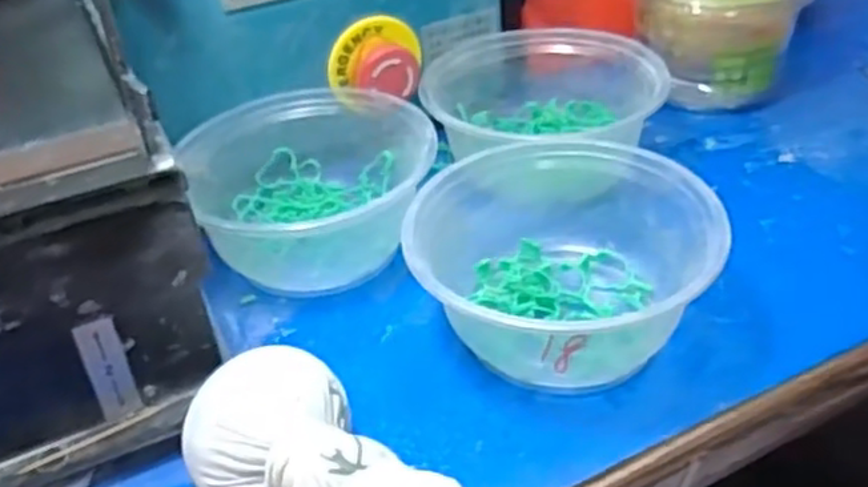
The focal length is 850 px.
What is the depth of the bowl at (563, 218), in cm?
39.3
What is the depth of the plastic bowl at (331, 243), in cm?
46.2
